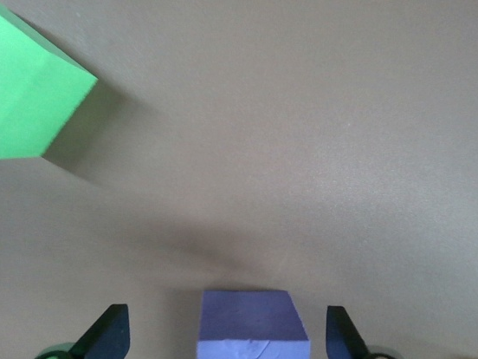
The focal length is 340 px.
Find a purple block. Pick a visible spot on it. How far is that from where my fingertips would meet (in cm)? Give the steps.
Where the fingertips would meet: pixel (227, 325), depth ≈ 16.4 cm
Purple block: pixel (254, 345), depth ≈ 17.0 cm
Ahead = object depth - fingertip depth = 17.0 - 16.4 = 0.6 cm
Right of the fingertips ≈ 1.3 cm
Down from the fingertips ≈ 1.3 cm
Total distance = √(ahead² + right² + down²) = √(0.6² + 1.3² + 1.3²) = 1.9 cm
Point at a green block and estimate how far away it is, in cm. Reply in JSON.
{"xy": [12, 85], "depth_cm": 14.4}
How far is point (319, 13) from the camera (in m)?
0.206
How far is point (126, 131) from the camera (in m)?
0.207
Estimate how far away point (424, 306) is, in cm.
24.3
